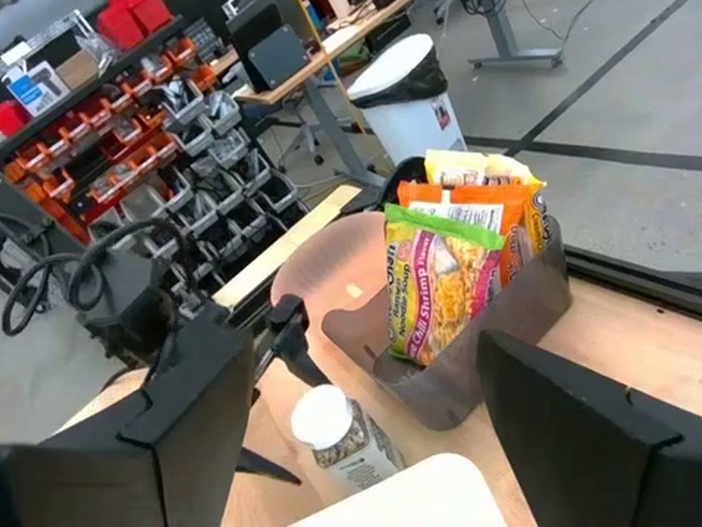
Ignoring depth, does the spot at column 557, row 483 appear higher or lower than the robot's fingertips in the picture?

The spot at column 557, row 483 is lower in the picture.

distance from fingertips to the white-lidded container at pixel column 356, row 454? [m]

That's about 0.245 metres.

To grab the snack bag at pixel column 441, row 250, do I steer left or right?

Right, judging by the image.

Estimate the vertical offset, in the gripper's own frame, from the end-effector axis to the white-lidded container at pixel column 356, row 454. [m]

Go 0.180 metres down.

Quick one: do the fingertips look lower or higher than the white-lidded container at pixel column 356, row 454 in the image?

The fingertips are higher in the image.

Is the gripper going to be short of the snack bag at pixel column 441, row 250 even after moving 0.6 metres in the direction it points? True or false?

false

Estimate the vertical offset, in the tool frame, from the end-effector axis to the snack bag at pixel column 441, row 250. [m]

Shift 0.067 metres down.

